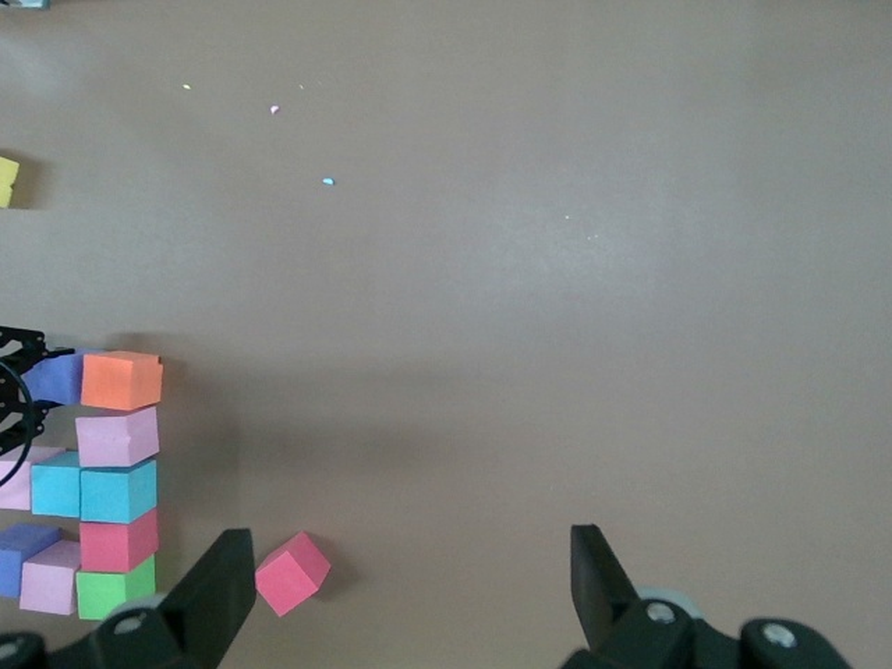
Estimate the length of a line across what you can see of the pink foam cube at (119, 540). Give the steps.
Actual span ≈ 5.9 cm
Edges: (116, 523), (125, 571)
Span in pixels = √((125 - 116)² + (571 - 523)²) = 49 px
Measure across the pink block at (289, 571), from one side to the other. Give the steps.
Actual span ≈ 6.5 cm
Edges: (274, 552), (309, 596)
Span in pixels = √((309 - 274)² + (596 - 552)²) = 56 px
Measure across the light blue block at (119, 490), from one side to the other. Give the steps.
Actual span ≈ 6.4 cm
Edges: (119, 468), (119, 521)
Span in pixels = 521 - 468 = 53 px
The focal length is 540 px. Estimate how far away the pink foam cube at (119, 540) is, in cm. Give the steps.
Depth = focal length × actual span / span in pixels = 540 × 5.9 / 49 = 65.0 cm
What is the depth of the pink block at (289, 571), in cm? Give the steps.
Depth = focal length × actual span / span in pixels = 540 × 6.5 / 56 = 62.7 cm
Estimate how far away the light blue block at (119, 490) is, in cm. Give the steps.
Depth = focal length × actual span / span in pixels = 540 × 6.4 / 53 = 65.2 cm
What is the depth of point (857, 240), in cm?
61.3
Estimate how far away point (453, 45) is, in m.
0.623
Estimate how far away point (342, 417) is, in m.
0.669
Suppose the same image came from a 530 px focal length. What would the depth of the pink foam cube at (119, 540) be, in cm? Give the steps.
Depth = focal length × actual span / span in pixels = 530 × 5.9 / 49 = 63.8 cm
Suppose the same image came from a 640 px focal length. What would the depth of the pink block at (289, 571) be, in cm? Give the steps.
Depth = focal length × actual span / span in pixels = 640 × 6.5 / 56 = 74.3 cm
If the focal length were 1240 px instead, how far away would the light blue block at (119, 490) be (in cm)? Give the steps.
Depth = focal length × actual span / span in pixels = 1240 × 6.4 / 53 = 149.7 cm
